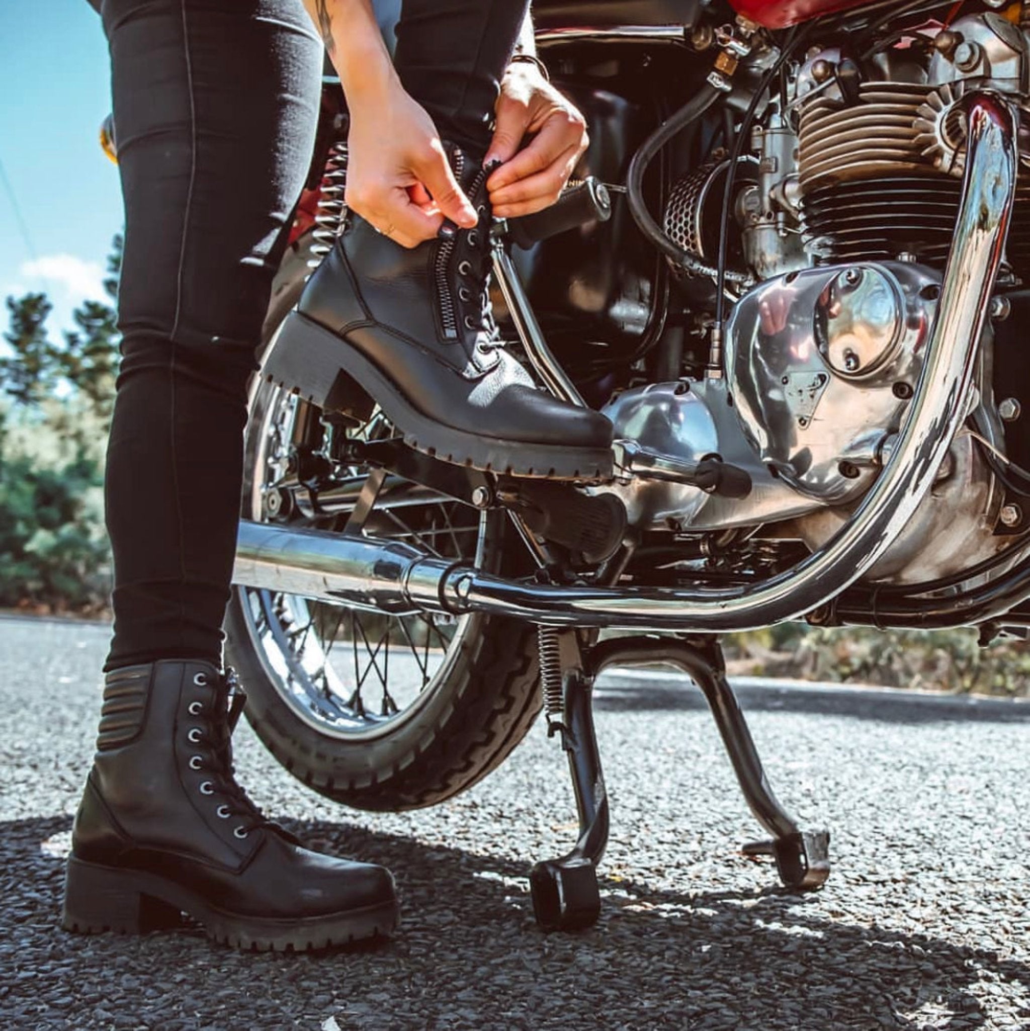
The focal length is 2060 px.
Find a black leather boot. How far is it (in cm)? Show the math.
Position in the image: (431, 353)
Endpoints: (320, 269), (604, 477)
Size in pixels = sqrt((604 - 320)^2 + (477 - 269)^2) = 352 px
Real size ≈ 28.7 cm
Distance = focal length * real size / size in pixels = 2060 * 28.7 / 352 = 168.0 cm
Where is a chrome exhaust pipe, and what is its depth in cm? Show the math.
Position in the image: (710, 606)
Endpoints: (240, 582), (982, 328)
Size in pixels = sqrt((982 - 240)^2 + (582 - 328)^2) = 784 px
Real size ≈ 61.6 cm
Distance = focal length * real size / size in pixels = 2060 * 61.6 / 784 = 161.9 cm
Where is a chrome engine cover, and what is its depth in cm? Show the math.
Position in the image: (811, 420)
Endpoints: (607, 414), (969, 435)
Size in pixels = sqrt((969 - 607)^2 + (435 - 414)^2) = 363 px
Real size ≈ 29.3 cm
Distance = focal length * real size / size in pixels = 2060 * 29.3 / 363 = 166.3 cm
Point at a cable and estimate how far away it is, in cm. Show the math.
Position in the image: (734, 160)
Endpoints: (718, 333), (793, 30)
Size in pixels = sqrt((793 - 718)^2 + (333 - 30)^2) = 312 px
Real size ≈ 26.7 cm
Distance = focal length * real size / size in pixels = 2060 * 26.7 / 312 = 176.3 cm
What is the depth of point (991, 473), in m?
1.637
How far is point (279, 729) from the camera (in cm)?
223.0
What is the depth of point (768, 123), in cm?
181.0
